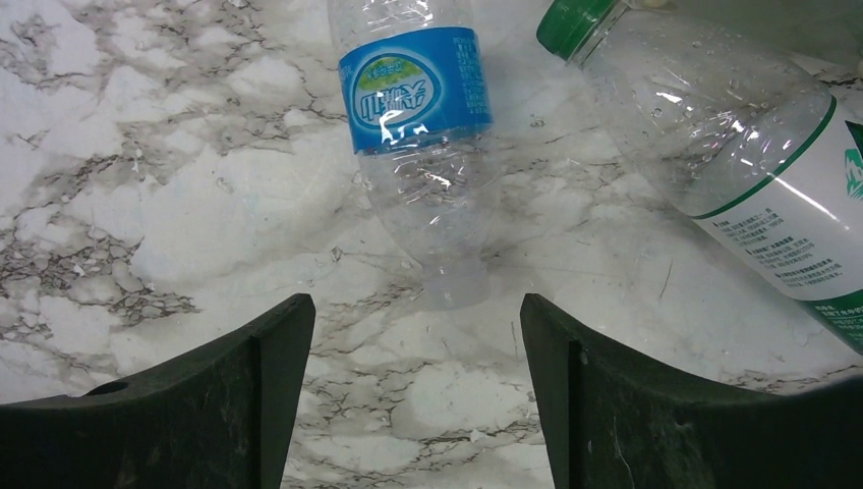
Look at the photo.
To focus on the white cap at pixel (457, 284) instead of the bottle at pixel (738, 137), should a photographer set the lens nearer or farther? Answer in JSON.
Answer:
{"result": "farther"}
Trimming the picture from its left side, which would disappear sooner: the bottle at pixel (738, 137) or the white cap at pixel (457, 284)? Answer in JSON.
Answer:
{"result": "the white cap"}
Which side, right or left, should the arm veer to deliberately nudge the bottle at pixel (738, 137)? Answer in JSON.
Answer:
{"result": "right"}
If a function returns true when its first argument is nearer the camera, does `check(the bottle at pixel (738, 137), the white cap at pixel (457, 284))` return true? Answer in JSON.
Answer:
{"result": "yes"}
If you read the image row by row starting at the top edge, which of the bottle at pixel (738, 137) or the white cap at pixel (457, 284) comes up first? Answer in JSON.
Answer:
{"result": "the bottle"}
